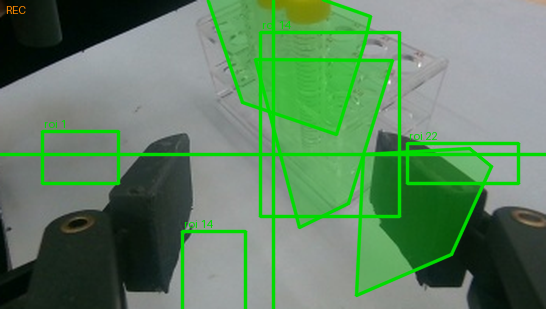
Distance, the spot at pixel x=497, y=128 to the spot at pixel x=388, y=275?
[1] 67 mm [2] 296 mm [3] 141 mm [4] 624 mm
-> [3]
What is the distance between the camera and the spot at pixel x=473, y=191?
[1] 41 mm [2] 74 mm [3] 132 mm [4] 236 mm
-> [2]
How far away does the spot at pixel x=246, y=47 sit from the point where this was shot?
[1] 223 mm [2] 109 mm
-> [1]
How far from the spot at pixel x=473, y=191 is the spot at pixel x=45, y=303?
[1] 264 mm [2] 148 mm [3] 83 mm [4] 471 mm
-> [3]
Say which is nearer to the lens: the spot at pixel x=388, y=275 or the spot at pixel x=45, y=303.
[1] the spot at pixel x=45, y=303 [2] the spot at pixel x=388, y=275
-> [1]
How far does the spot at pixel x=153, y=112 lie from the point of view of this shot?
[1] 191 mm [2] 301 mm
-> [2]
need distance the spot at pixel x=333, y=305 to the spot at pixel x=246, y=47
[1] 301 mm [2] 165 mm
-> [2]
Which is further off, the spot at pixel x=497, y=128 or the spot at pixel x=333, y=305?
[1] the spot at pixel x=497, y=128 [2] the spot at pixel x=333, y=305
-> [1]
